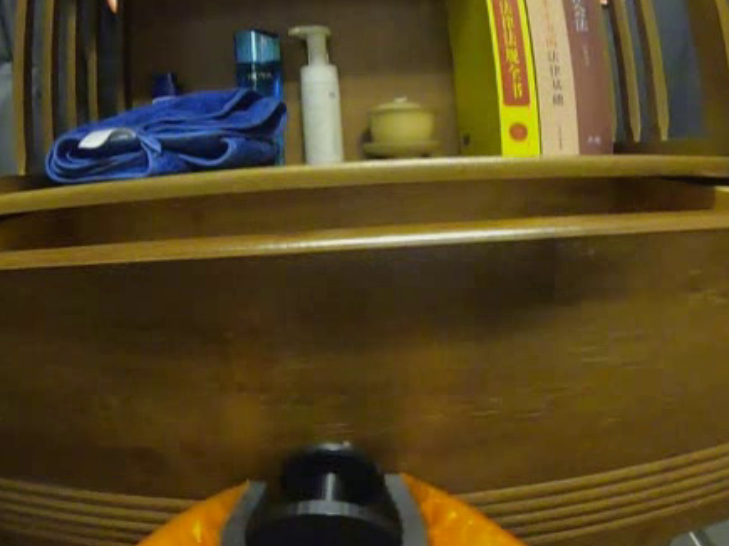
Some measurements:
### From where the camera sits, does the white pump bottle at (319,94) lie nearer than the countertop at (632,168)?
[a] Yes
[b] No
b

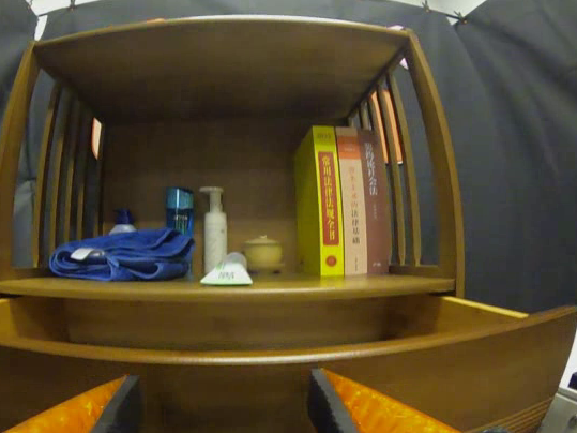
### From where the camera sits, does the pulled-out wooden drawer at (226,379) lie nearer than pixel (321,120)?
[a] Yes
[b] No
a

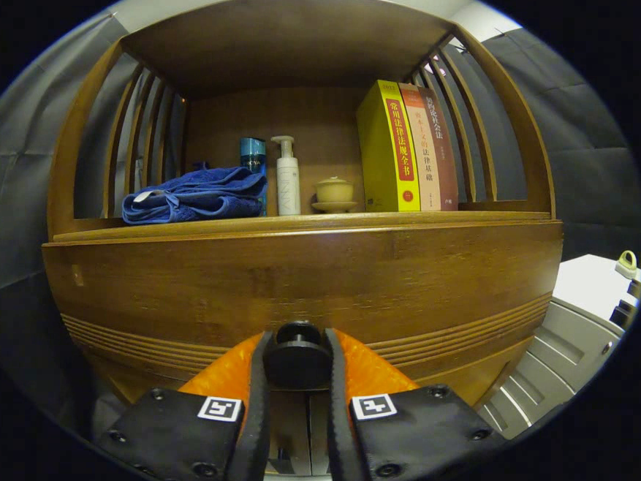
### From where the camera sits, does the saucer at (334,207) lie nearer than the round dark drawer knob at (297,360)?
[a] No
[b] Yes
a

